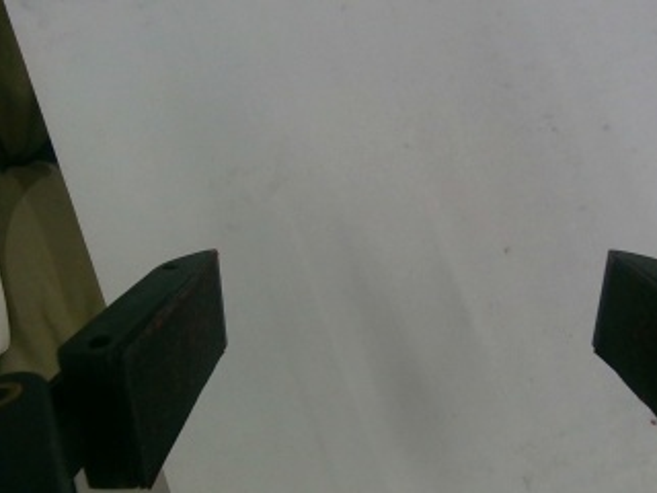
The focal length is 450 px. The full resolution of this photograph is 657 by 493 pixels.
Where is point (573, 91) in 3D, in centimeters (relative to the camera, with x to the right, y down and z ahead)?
(10.1, -6.4, 17.5)

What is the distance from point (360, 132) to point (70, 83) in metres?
0.128

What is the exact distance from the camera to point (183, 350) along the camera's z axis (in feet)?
0.266

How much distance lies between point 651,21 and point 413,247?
13.6 centimetres

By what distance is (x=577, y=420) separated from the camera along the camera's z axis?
0.557ft

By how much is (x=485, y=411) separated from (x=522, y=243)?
70 mm

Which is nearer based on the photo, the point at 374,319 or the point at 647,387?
the point at 647,387

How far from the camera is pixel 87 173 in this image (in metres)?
0.200

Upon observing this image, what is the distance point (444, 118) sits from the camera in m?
0.181

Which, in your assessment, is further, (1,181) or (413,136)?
(1,181)

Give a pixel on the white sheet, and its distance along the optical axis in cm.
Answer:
(426,155), 18.2 cm

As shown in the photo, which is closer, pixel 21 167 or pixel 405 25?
pixel 405 25

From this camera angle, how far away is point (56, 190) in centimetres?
34.1

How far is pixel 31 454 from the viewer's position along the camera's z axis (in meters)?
0.053

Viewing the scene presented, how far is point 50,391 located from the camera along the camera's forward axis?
64mm

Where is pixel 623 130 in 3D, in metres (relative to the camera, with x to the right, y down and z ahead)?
(0.120, -0.047, 0.172)

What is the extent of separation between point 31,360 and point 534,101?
1.084 ft

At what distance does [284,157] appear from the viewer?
0.189 meters
